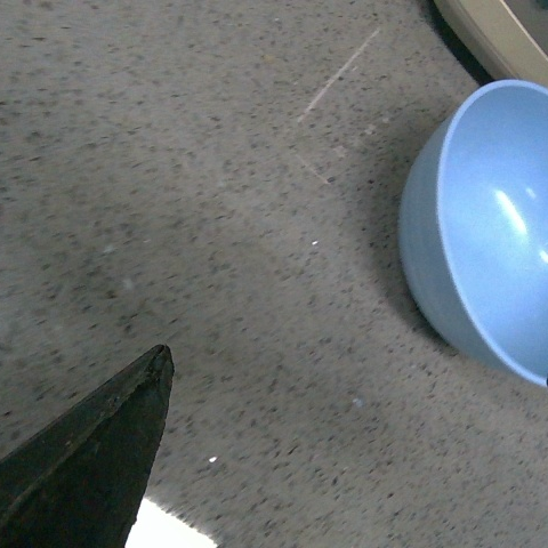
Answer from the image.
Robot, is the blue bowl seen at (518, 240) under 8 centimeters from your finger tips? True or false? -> false
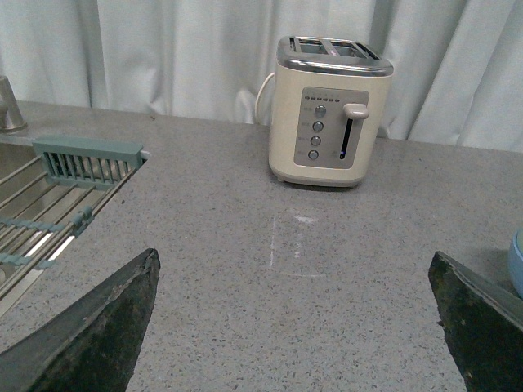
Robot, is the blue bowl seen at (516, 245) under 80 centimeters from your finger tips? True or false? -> true
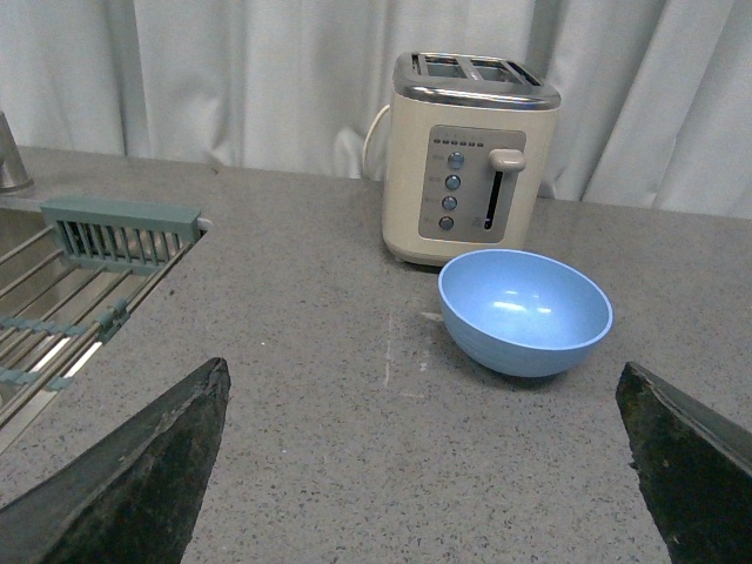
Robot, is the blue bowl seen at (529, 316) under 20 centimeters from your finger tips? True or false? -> false
